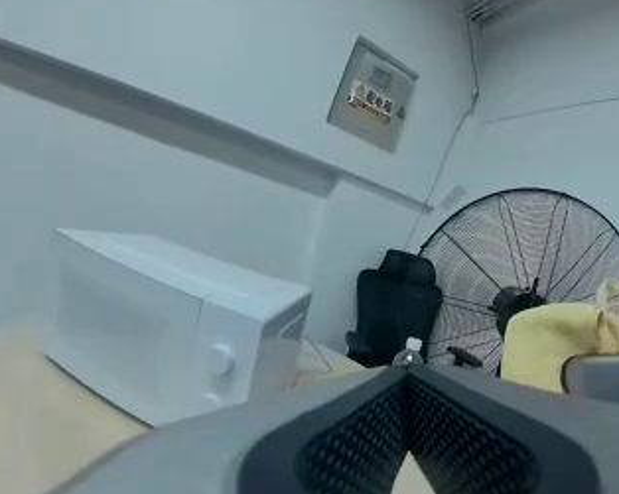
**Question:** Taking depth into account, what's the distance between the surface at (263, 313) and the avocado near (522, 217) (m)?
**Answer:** No avocado in view, so I can't say.

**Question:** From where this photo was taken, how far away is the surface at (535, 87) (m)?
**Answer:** I'd estimate 1.24 m.

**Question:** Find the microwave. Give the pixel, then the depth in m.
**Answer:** (168, 321), 0.45 m

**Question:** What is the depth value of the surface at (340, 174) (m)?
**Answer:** It's 1.56 m away.

